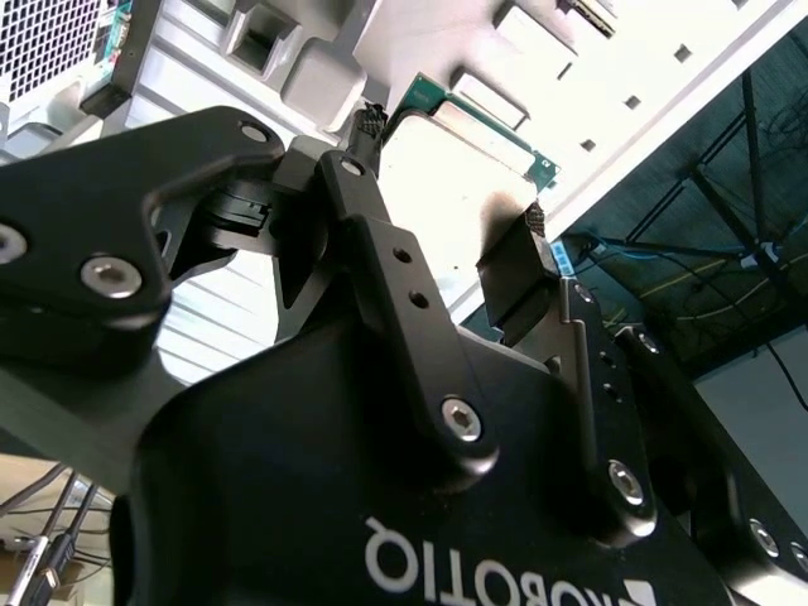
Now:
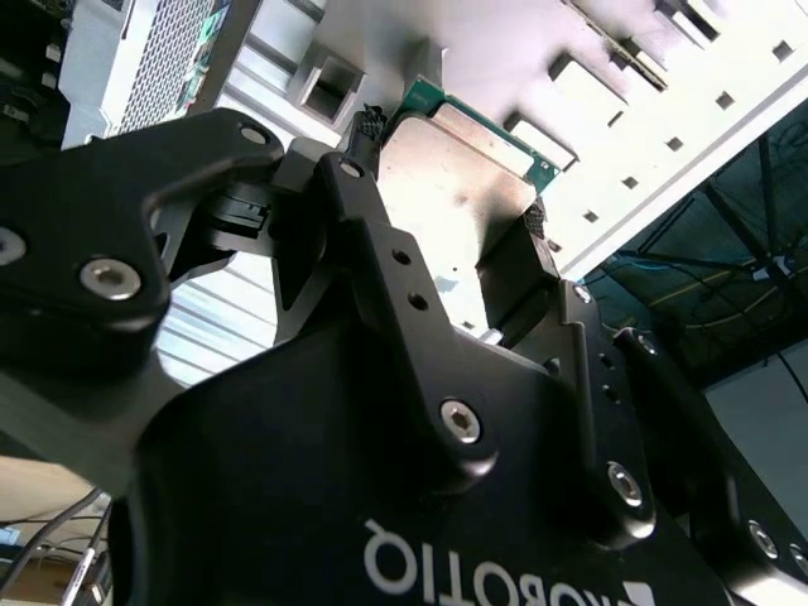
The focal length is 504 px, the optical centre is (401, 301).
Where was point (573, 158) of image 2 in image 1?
[524, 116]
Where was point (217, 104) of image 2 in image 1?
[148, 59]
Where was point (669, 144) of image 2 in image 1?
[627, 103]
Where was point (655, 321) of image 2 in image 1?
[647, 313]
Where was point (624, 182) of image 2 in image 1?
[582, 145]
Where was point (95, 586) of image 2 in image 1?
[49, 570]
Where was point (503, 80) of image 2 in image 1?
[444, 29]
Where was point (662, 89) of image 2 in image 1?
[609, 35]
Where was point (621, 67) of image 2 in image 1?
[565, 11]
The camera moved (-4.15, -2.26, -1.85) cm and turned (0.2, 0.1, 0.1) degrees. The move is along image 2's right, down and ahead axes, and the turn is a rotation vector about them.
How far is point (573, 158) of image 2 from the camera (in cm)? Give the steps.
Match in image 1: (524, 116)
Lens distortion: small
Without the rotation = (524, 116) rotated by (-0.2, -0.1, -0.1) degrees = (523, 118)
Parallax in x = 523 - 573 = -50 px
Pixels from centre = 523 - 401 = 122 px
Depth = (focal length * move right - pixels from centre * move ahead) / parallax = (504 * (-4.15) - 122 * (-1.85)) / (-50) = (-2091.6 - (-225.7)) / (-50) = -1865.9 / (-50) = 37.3 cm
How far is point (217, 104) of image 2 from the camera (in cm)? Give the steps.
Match in image 1: (148, 59)
Lens distortion: small
Without the rotation = (148, 59) rotated by (-0.2, -0.1, -0.1) degrees = (147, 61)
Parallax in x = 147 - 217 = -70 px
Pixels from centre = 147 - 401 = -254 px
Depth = (focal length * move right - pixels from centre * move ahead) / parallax = (504 * (-4.15) - (-254) * (-1.85)) / (-70) = (-2091.6 - 469.9) / (-70) = -2561.5 / (-70) = 36.6 cm
